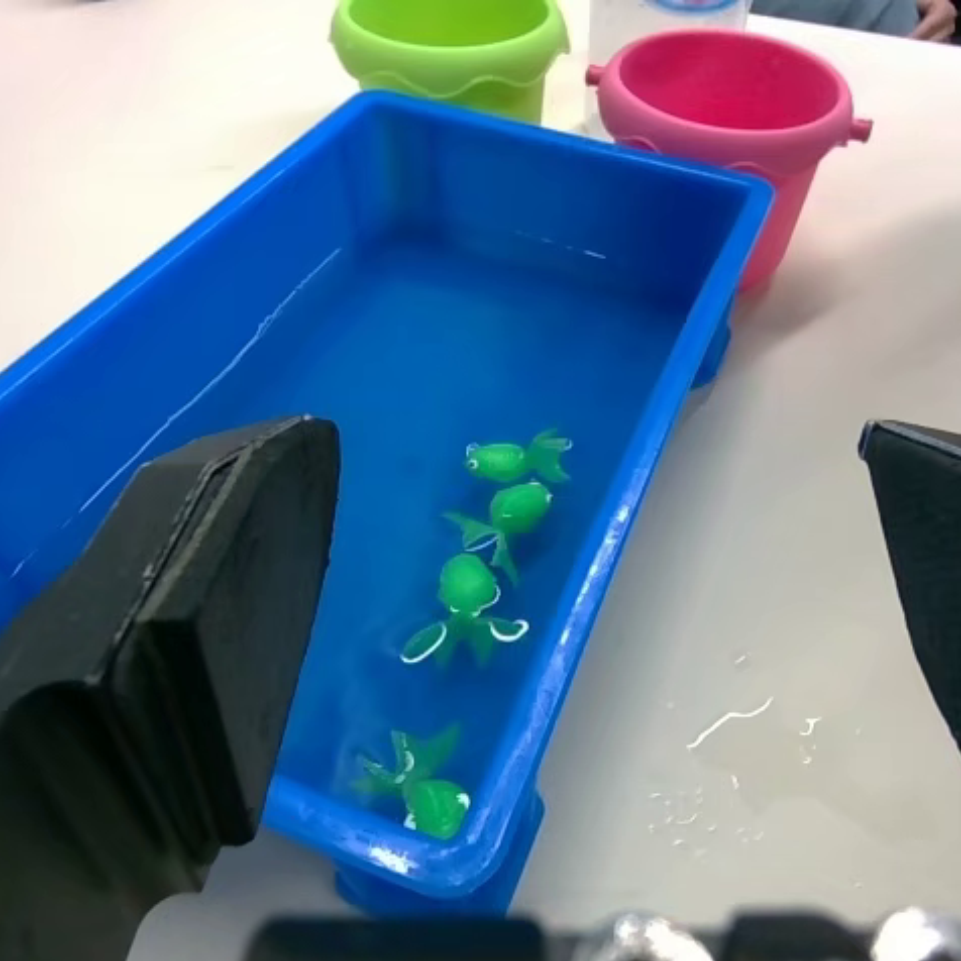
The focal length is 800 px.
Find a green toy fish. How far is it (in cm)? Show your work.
Pixel: (439, 806)
Endpoints: (360, 791), (451, 782)
Span in the image = sqrt((451 - 360)^2 + (791 - 782)^2) = 91 px
True span: about 2.4 cm
Depth = focal length * true span / span in the image = 800 * 2.4 / 91 = 21.1 cm
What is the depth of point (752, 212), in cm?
30.1
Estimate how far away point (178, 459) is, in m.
0.07
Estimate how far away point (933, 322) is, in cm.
38.2
